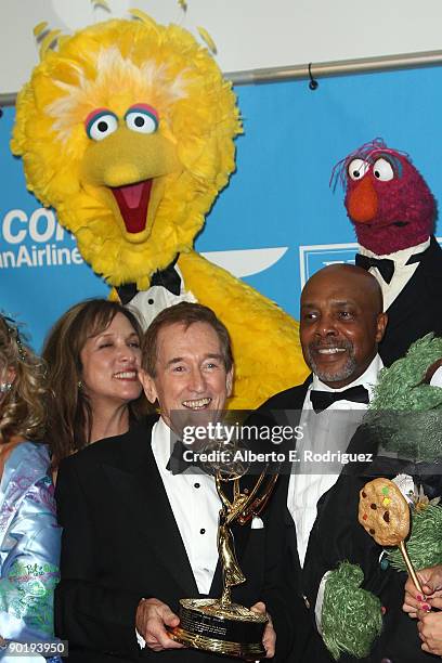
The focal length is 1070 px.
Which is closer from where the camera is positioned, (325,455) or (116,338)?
(325,455)

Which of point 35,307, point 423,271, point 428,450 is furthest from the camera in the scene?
point 35,307

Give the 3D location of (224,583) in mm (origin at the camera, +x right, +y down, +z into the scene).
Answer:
(8, 499, 2121)

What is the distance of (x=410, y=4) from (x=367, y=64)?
0.21 m

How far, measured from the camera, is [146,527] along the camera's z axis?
2264mm

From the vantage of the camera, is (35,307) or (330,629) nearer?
(330,629)

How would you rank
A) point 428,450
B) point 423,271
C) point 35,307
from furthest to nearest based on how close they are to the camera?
point 35,307 → point 423,271 → point 428,450

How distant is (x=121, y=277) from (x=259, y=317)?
43cm

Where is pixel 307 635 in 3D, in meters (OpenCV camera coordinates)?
(0.19, 0.66, 2.32)

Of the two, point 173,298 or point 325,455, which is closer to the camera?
point 325,455

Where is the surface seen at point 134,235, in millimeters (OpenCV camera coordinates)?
(-257, -286, 3201)

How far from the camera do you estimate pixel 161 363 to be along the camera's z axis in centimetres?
239

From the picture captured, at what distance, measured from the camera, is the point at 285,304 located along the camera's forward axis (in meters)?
3.30

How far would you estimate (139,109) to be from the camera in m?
3.18

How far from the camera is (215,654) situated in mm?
2188

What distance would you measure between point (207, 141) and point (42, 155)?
0.50 metres

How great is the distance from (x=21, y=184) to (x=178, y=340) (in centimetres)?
138

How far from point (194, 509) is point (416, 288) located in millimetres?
949

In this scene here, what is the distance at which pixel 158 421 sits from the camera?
8.05 ft

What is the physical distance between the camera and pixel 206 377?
2375mm

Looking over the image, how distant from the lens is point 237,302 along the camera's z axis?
10.5 feet

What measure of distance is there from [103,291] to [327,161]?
842mm

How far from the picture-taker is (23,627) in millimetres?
2357
